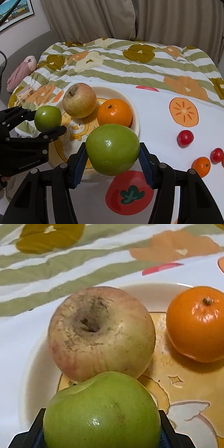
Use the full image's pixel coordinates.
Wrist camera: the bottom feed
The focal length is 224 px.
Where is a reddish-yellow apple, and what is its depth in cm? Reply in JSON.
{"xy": [100, 337], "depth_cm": 12.7}
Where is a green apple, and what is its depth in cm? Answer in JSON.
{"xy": [102, 427], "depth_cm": 7.9}
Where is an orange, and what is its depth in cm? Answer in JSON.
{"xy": [203, 324], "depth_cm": 13.9}
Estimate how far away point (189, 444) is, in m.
0.082
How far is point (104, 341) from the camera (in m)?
0.125
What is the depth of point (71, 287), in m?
0.550
